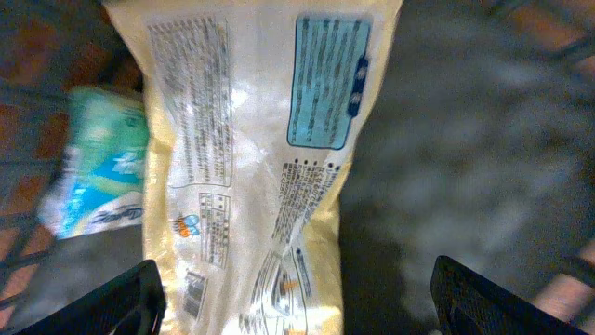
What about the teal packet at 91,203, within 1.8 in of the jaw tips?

Nope

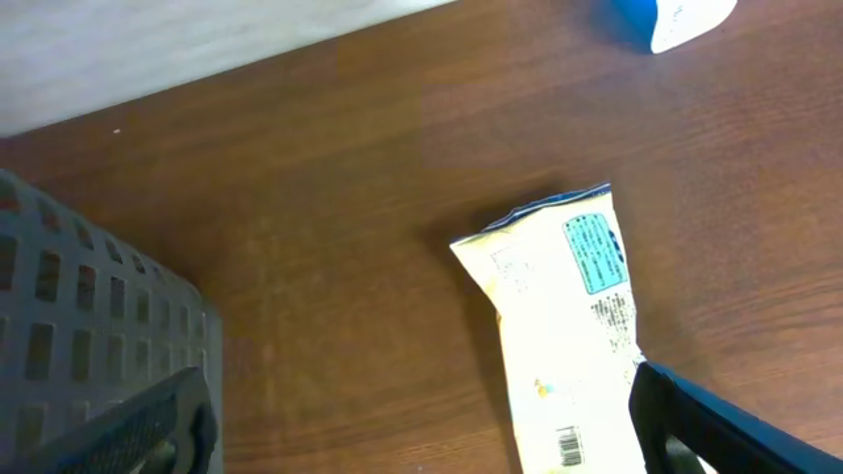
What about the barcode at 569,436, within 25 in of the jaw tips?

Yep

